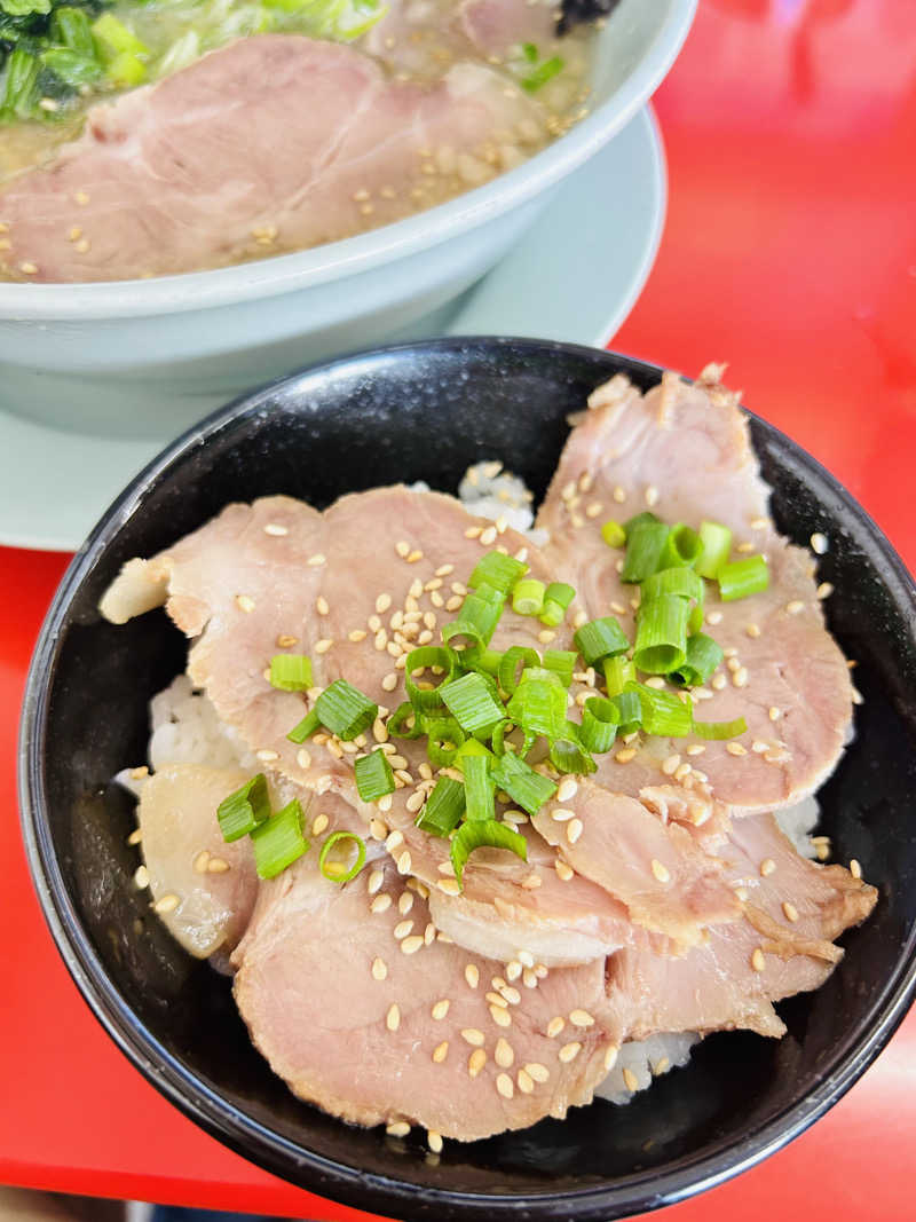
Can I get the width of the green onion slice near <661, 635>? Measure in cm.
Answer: about 0.7 centimeters
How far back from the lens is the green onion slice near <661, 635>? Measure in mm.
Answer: about 164 millimeters
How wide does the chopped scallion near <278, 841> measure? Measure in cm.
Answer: about 0.7 centimeters
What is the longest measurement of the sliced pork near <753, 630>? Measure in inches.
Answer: about 2.5 inches
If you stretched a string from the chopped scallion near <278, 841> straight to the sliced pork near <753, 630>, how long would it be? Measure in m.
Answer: about 0.069 meters
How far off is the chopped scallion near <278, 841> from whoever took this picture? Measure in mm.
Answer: about 152 millimeters
